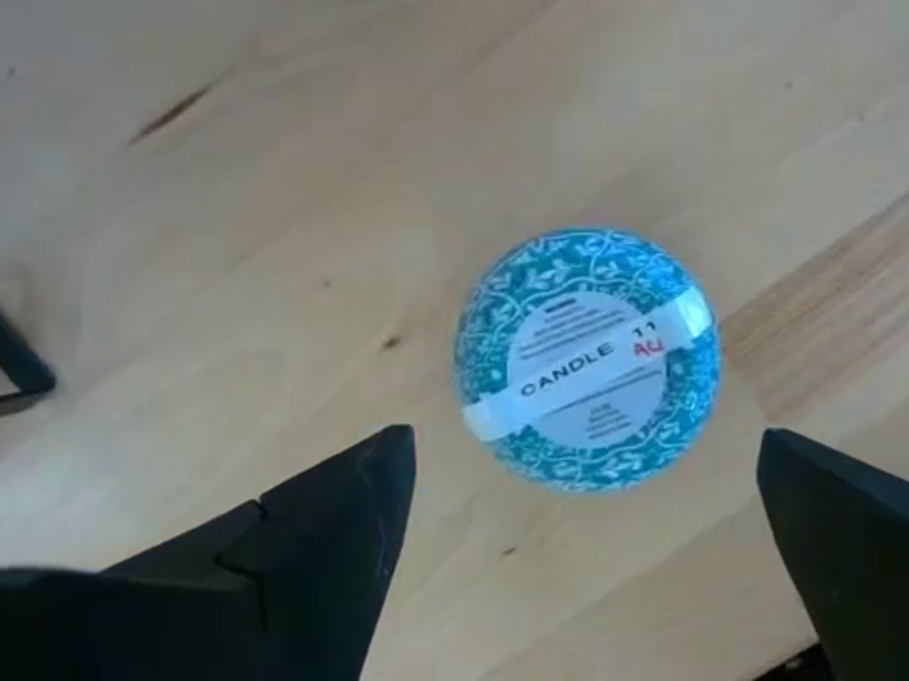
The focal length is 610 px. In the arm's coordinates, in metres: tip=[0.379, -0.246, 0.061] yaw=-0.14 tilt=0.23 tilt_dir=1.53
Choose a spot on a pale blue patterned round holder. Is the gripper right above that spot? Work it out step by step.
Pale blue patterned round holder: at (588, 341)
Spot straight below the gripper: (579, 427)
Offset right in the picture ≈ 0.001 m
Offset up in the picture ≈ 0.018 m
Picture right, in the arm's axes = (cos(yaw), sin(yaw)) = (cos(-0.14), sin(-0.14)) = (0.990, -0.140)
Picture up, in the arm's axes = (-sin(yaw), cos(yaw)) = (0.140, 0.990)
Move = offset right × picture right + offset up × picture up = 0.001 × (0.990, -0.140) + 0.018 × (0.140, 0.990) = (0.004, 0.018) m
New position = tip + move = (0.379, -0.246) + (0.004, 0.018) = (0.383, -0.228) m
Length of the move = √(0.004² + 0.018²) = 0.018 m
Lined up (within 0.02 m)? 0.018 < 0.02, so yes
